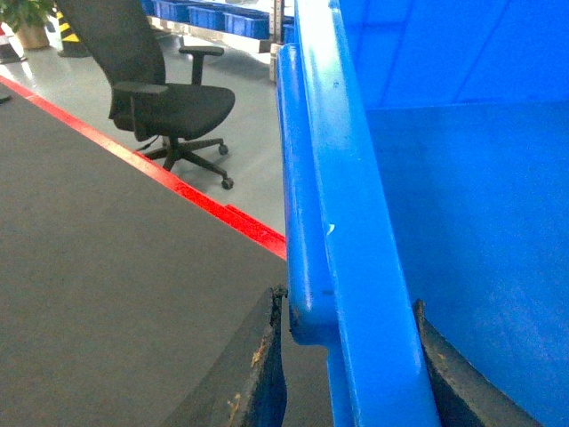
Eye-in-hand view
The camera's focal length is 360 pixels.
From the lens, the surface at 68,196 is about 62.3 centimeters away.
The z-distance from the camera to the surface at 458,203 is 27.1 centimeters.
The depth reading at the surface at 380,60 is 26.7 centimeters.
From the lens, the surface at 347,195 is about 8.5 centimeters away.
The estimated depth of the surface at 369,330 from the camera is 7.0 centimeters.
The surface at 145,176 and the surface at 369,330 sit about 67.9 centimeters from each other.
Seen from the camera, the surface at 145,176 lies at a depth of 67.5 centimeters.
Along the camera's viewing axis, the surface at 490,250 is 25.3 centimeters out.
